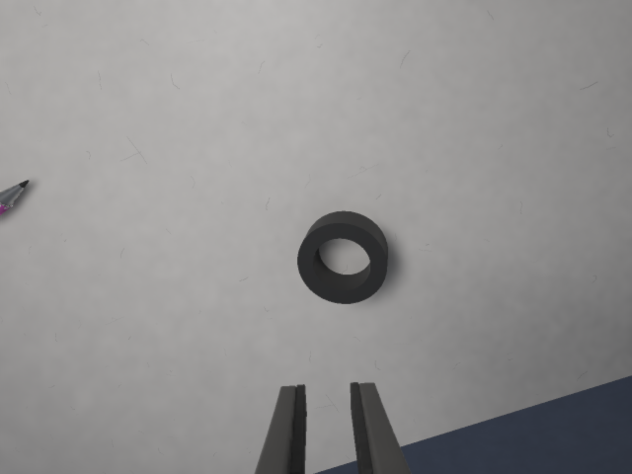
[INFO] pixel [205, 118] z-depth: 9 inches
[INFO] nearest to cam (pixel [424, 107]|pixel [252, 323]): pixel [424, 107]
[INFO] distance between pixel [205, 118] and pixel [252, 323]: 5 inches
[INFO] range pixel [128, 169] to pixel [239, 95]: 3 inches
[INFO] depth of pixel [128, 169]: 10 inches
